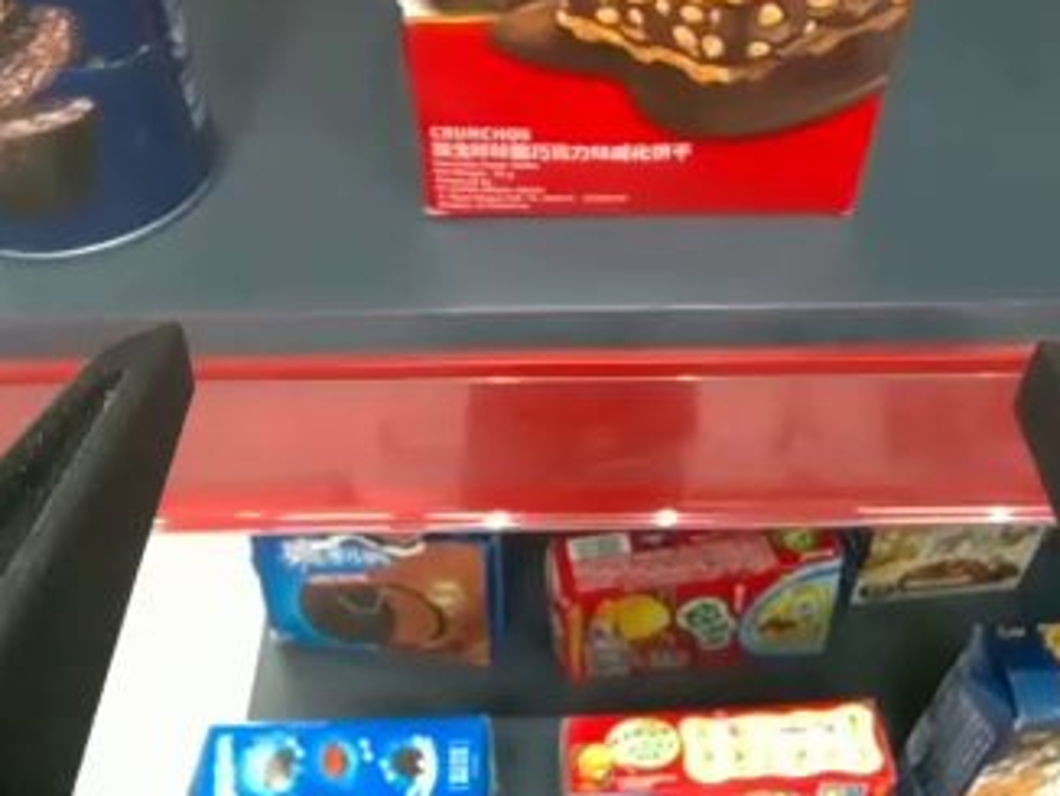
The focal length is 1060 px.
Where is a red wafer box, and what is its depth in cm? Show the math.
Location: (720, 781)
Opposite edges: (568, 793), (892, 773)
Span in pixels = sqrt((892 - 568)**2 + (793 - 773)**2) = 325 px
Actual span ~ 15.1 cm
Distance = focal length * actual span / span in pixels = 1060 * 15.1 / 325 = 49.2 cm
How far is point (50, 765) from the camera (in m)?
0.089
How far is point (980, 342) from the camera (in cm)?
21.2
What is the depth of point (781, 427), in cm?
21.1
